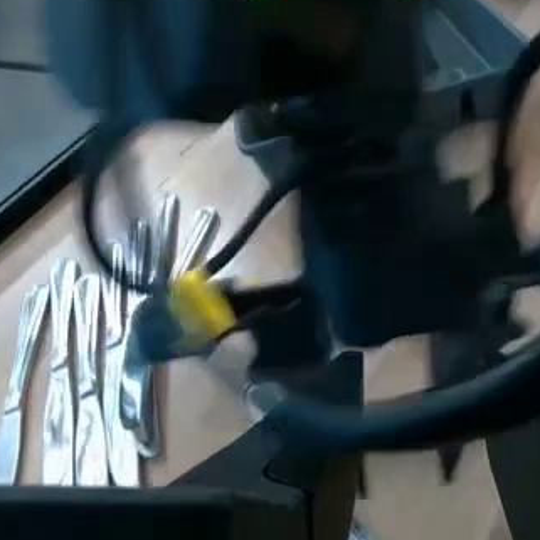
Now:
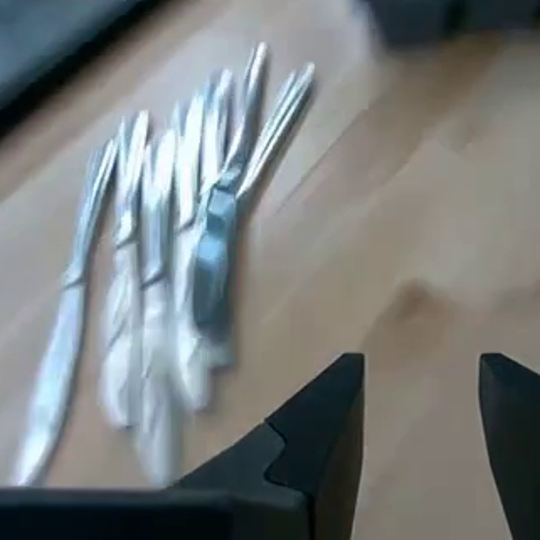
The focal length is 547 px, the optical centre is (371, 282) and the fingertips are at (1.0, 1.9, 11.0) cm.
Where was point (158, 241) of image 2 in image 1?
[89, 362]
